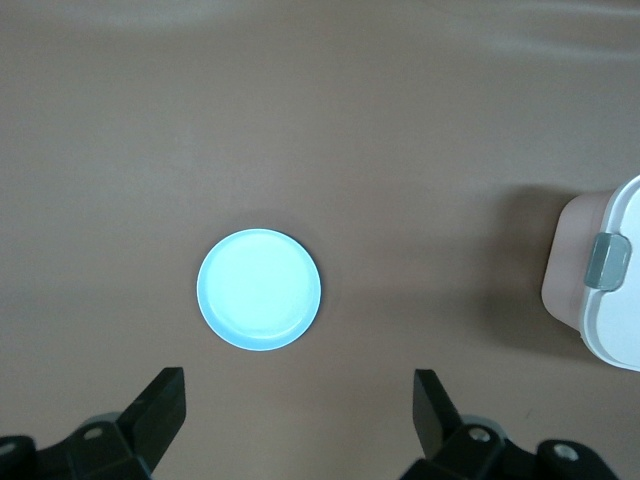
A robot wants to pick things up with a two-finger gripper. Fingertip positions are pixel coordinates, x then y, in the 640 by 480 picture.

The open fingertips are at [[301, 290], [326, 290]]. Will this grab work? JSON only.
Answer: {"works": true}

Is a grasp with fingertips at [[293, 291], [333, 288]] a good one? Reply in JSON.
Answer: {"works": true}

